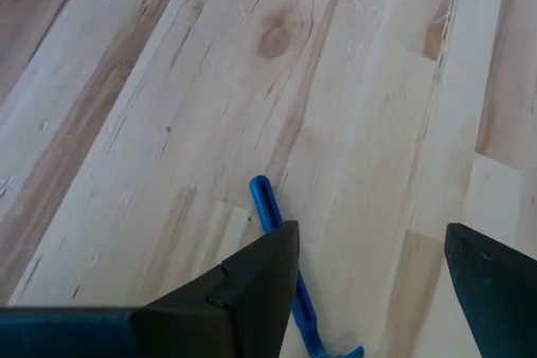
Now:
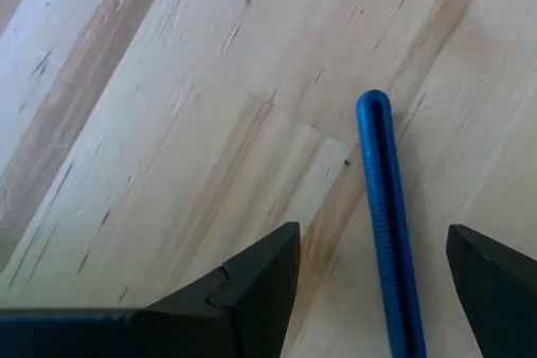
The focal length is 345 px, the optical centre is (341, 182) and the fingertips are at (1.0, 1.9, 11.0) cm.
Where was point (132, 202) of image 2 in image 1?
[97, 274]
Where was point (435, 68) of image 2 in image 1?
[290, 157]
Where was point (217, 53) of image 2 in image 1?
[152, 164]
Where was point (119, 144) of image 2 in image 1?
[79, 238]
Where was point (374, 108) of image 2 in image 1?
[261, 184]
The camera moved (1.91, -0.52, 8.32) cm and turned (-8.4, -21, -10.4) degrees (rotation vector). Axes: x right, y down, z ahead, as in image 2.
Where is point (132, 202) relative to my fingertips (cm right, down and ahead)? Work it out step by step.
In image 1: (97, 274)
Lens distortion: small
Without the rotation = (97, 274) rotated by (8.4, 21, 10.4) degrees = (250, 184)
Parallax in x = 250 - 132 = 118 px
Pixels from centre = 250 - 341 = -91 px
Depth = (focal length * move right - pixels from centre * move ahead) / parallax = (345 * 1.91 - (-91) * 8.32) / 118 = (658.95 - (-757.12)) / 118 = 1416.07 / 118 = 12.0 cm
Right of the camera = (x - centre x) * depth / focal length = (132 - 341) * 12.0 / 345 = -7.3 cm
Down from the camera = (y - centre y) * depth / focal length = (202 - 182) * 12.0 / 345 = 0.7 cm
Offset = (right, down, depth) - fingertips = (-7.3, 0.7, 12.0) - (1.0, 1.9, 11.0) = (-8.3, -1.2, 1.0) cm
Between the fingers? no
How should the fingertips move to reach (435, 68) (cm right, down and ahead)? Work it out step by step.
In image 1: (290, 157)
Lens distortion: small
Without the rotation = (290, 157) rotated by (8.4, 21, 10.4) degrees = (428, 107)
Parallax in y = 107 - 68 = 39 px
Pixels from centre = 107 - 182 = -75 px
Depth = (focal length * move down - pixels from centre * move ahead) / parallax = (345 * (-0.52) - (-75) * 8.32) / 39 = (-179.4 - (-624)) / 39 = 444.6 / 39 = 11.4 cm
Right of the camera = (x - centre x) * depth / focal length = (435 - 341) * 11.4 / 345 = 3.1 cm
Down from the camera = (y - centre y) * depth / focal length = (68 - 182) * 11.4 / 345 = -3.8 cm
Offset = (right, down, depth) - fingertips = (3.1, -3.8, 11.4) - (1.0, 1.9, 11.0) = (2.1, -5.7, 0.4) cm
Between the fingers? no
